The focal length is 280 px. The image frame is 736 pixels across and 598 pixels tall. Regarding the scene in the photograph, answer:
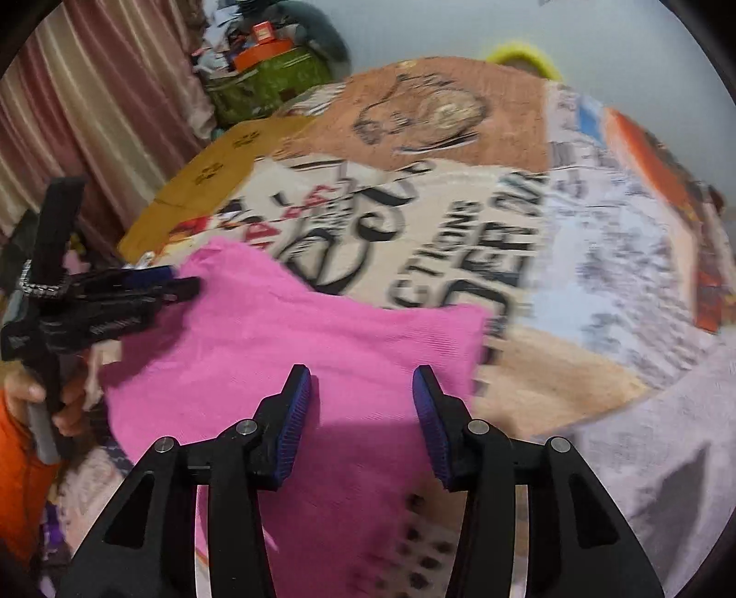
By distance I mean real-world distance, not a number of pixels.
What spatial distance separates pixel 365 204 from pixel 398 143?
0.625 feet

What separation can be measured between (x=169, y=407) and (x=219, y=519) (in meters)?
0.129

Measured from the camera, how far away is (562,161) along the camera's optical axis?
0.212 metres

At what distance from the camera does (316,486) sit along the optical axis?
96mm

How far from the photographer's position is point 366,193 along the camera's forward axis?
9.99 inches

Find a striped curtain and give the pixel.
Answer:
(92,115)

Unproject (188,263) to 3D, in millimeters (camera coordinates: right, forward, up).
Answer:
(-152, 219, 38)

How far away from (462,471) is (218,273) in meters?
0.201

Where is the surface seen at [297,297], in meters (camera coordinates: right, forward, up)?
(-0.035, 0.162, 0.005)

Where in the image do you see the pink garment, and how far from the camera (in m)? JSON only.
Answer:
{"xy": [275, 340], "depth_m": 0.150}

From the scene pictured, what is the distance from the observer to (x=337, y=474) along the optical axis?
9.9 centimetres

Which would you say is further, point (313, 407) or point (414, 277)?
point (414, 277)

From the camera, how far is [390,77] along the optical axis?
0.402 m

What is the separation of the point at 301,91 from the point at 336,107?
96.5 centimetres

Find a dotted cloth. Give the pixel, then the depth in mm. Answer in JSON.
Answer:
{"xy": [427, 543], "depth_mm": 86}

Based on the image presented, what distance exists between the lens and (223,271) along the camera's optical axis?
0.640 feet

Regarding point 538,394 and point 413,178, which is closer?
point 538,394

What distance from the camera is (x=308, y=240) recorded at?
0.728 ft

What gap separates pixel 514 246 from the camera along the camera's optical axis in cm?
16.6

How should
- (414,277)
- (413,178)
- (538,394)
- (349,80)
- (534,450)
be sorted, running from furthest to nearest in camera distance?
1. (349,80)
2. (413,178)
3. (414,277)
4. (538,394)
5. (534,450)
